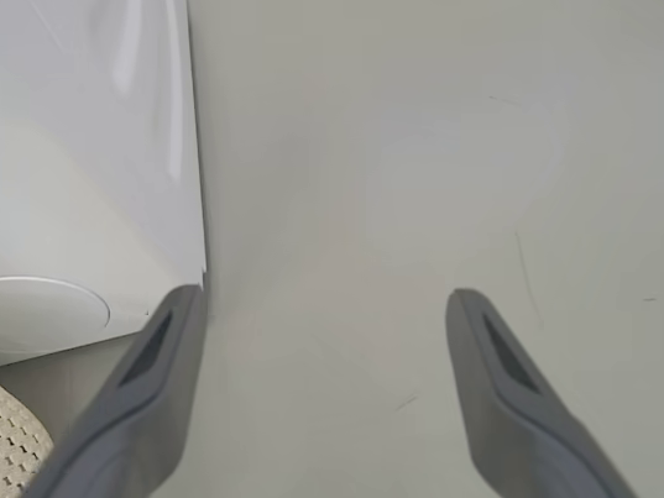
the depth at point (17, 287)?
Around 371 millimetres.

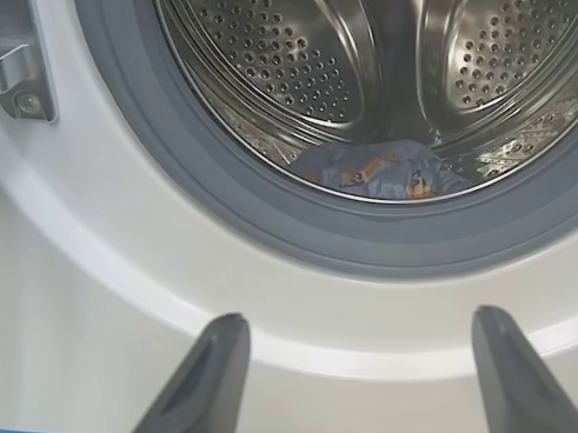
the depth at point (206, 222)?
Around 363 millimetres.

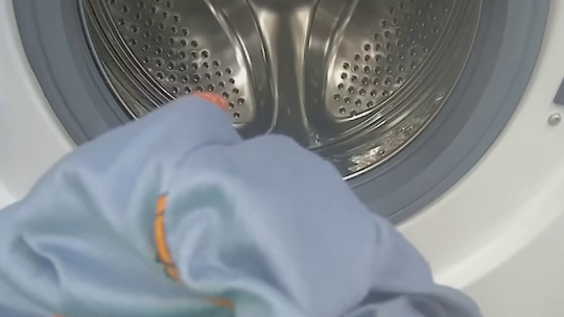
the depth at the light blue bear-print garment located at (108, 291)?
Around 86 millimetres.

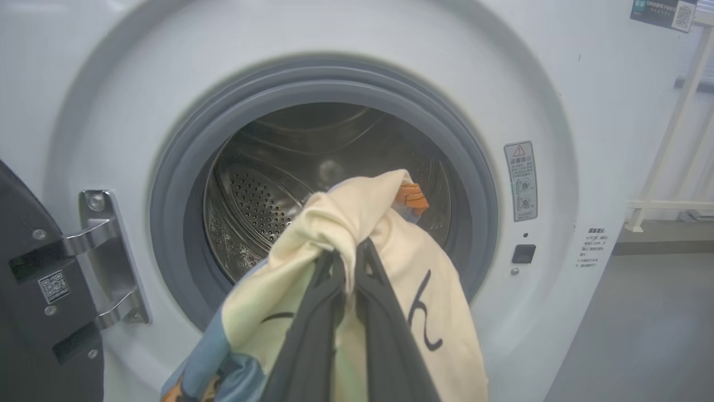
the depth at point (116, 273)?
Around 235 millimetres.

